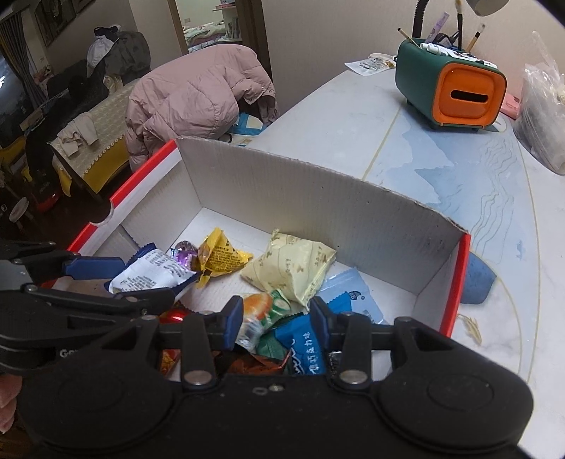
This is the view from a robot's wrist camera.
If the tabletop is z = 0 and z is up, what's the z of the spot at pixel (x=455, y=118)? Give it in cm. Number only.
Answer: 3.1
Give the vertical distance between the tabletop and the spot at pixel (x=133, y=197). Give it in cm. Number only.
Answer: 9.4
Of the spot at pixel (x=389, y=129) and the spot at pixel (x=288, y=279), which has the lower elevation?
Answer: spot at pixel (x=389, y=129)
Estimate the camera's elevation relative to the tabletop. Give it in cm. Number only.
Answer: 23.6
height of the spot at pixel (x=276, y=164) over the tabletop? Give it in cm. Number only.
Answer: 10.1
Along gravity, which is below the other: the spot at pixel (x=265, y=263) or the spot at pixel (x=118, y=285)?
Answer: spot at pixel (x=265, y=263)
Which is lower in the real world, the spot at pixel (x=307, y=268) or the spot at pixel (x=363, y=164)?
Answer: spot at pixel (x=363, y=164)
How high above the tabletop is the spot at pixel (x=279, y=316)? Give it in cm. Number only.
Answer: 3.2
